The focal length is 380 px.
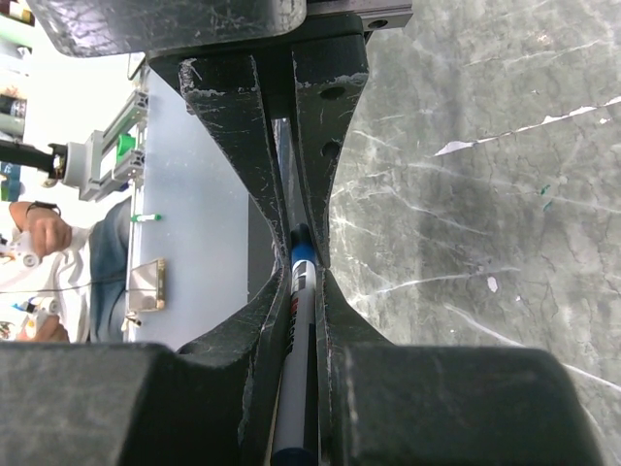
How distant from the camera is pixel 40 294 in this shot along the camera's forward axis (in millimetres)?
785

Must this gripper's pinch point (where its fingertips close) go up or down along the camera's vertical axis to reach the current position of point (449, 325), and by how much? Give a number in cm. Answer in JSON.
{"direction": "down", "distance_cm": 3.9}

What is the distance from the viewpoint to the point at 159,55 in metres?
0.101

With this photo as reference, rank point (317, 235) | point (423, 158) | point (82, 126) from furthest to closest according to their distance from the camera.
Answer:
point (82, 126) > point (423, 158) > point (317, 235)

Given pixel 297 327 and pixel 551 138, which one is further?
pixel 551 138

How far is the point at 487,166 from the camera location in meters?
0.222

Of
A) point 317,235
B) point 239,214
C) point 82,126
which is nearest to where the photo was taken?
point 317,235

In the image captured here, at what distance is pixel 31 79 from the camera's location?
194.8 cm

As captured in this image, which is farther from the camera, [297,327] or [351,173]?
[351,173]

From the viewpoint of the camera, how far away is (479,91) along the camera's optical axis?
23.0 centimetres

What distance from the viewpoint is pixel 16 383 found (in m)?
0.032

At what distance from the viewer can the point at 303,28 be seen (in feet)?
0.340

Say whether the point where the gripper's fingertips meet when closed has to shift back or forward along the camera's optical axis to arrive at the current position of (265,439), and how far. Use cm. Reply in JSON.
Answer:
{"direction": "back", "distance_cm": 6.6}

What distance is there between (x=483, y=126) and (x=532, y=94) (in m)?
0.029

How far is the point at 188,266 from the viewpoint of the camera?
51.8cm

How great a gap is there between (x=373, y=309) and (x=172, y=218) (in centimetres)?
40.8

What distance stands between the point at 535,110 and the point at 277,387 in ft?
0.646

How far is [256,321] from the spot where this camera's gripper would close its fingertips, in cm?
5.7

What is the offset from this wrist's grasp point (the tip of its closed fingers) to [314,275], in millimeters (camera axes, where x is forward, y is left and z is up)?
(3, -4, 1)

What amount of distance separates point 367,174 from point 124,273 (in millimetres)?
773

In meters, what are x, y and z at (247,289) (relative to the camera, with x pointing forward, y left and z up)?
(0.397, 0.073, -0.061)

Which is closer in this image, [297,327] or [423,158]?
[297,327]

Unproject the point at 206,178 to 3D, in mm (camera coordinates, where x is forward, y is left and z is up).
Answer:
(500, 147, 69)

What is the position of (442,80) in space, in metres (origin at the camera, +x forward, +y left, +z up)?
(0.250, -0.082, 0.100)

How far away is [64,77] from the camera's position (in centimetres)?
172.9

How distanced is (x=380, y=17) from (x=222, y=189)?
0.374 meters

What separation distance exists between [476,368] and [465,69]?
248 mm
